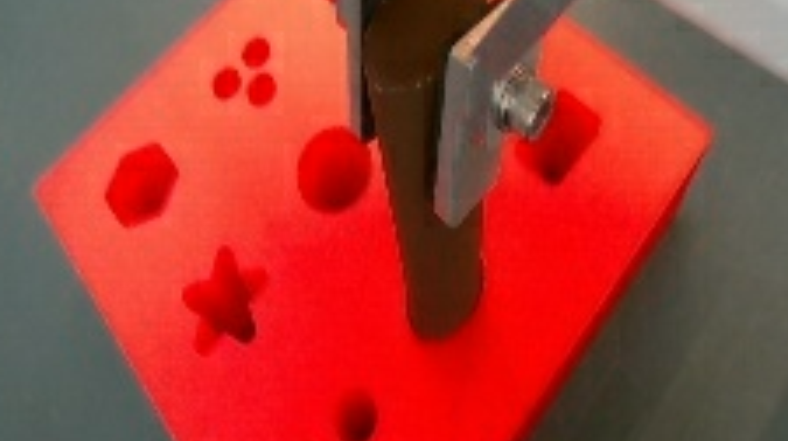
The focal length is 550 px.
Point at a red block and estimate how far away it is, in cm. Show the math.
Location: (257, 299)
Opposite edges: (102, 123), (536, 418)
Span in the image = √((536 - 102)² + (418 - 123)²) = 525 px
Physical span ≈ 23.6 cm
Depth = focal length × physical span / span in the image = 550 × 23.6 / 525 = 24.7 cm
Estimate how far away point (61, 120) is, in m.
0.354
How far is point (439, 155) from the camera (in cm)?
12.6
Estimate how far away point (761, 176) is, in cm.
28.1
